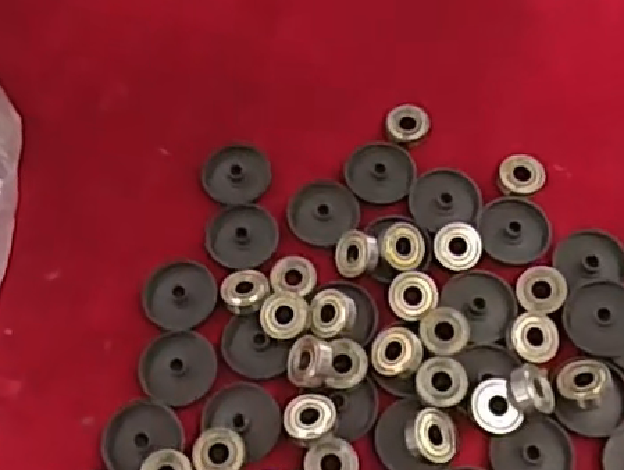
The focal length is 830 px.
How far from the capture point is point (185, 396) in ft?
1.171

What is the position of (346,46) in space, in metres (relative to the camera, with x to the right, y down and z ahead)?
(0.018, -0.099, 0.438)

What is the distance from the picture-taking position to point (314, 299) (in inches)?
14.45

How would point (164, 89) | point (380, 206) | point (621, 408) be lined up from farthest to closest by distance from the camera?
point (164, 89) > point (380, 206) > point (621, 408)

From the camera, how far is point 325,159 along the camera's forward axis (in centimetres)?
40.6

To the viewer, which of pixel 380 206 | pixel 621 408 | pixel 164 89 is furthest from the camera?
pixel 164 89

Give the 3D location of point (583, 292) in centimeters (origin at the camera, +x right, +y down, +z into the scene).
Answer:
(11.7, 2.5, 36.1)

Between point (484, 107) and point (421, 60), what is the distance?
4.3cm

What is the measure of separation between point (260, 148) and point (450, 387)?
149 millimetres

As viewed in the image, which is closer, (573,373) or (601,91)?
(573,373)

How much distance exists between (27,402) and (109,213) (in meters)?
0.094

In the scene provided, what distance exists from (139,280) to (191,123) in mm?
87

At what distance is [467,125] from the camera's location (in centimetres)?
41.3

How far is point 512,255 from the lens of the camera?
0.377 meters

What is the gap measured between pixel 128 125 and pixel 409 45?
153mm

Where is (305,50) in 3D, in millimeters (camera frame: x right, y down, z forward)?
(-4, -97, 438)

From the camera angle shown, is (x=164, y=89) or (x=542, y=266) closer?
(x=542, y=266)

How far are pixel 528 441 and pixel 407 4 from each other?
0.240m

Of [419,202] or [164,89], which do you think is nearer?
[419,202]

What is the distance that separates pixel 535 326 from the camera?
361 mm

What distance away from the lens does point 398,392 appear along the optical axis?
353 mm

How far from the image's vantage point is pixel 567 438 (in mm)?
341

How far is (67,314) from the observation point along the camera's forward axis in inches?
14.86
